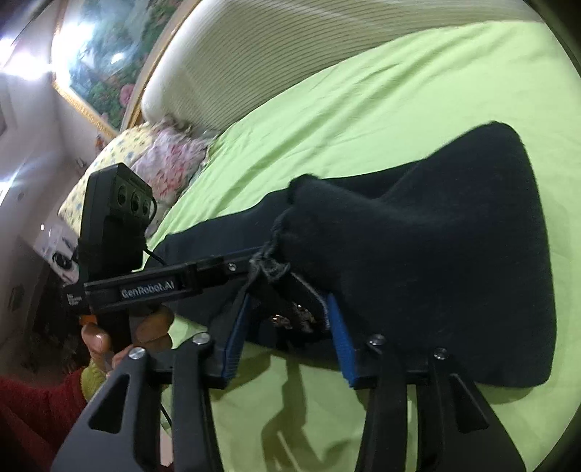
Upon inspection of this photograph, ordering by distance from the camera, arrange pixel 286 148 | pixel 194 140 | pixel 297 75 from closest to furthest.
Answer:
pixel 286 148 → pixel 297 75 → pixel 194 140

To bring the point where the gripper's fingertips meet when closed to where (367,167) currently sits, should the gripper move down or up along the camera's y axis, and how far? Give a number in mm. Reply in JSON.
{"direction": "up", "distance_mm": 105}

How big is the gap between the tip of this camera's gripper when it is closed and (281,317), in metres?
0.02

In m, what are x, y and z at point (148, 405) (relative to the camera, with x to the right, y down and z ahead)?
(-0.047, 0.054, 0.047)

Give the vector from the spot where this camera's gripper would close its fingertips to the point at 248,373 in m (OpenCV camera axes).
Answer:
(-0.038, 0.077, 0.037)

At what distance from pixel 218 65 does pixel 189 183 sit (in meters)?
0.36

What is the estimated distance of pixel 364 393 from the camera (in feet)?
0.34

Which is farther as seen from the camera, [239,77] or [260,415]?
[239,77]

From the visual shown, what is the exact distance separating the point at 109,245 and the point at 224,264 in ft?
0.28

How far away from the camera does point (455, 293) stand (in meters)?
0.09

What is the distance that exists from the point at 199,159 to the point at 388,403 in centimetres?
69.9

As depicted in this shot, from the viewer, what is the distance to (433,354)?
6.6 centimetres

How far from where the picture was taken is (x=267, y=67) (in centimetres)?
38.0

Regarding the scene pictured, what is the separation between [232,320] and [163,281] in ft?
0.16

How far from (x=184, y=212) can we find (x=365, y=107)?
472 millimetres

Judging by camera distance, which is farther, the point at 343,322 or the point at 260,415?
the point at 260,415

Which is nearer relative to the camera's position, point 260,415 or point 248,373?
point 260,415

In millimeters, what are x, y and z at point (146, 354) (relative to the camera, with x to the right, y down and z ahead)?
(-56, 44, 65)

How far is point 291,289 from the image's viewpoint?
12.9 centimetres

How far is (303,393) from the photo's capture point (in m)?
0.13

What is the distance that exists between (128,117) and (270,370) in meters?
1.47

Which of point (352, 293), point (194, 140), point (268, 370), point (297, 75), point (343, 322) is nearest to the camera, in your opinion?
point (343, 322)

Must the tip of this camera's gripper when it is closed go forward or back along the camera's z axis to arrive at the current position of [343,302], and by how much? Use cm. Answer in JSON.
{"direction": "back", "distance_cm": 2.2}

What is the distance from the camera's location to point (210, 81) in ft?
1.44

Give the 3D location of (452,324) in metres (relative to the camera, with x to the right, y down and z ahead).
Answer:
(0.083, 0.042, 0.088)

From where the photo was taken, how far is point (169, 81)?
17.96 inches

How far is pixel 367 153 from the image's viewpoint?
0.661 ft
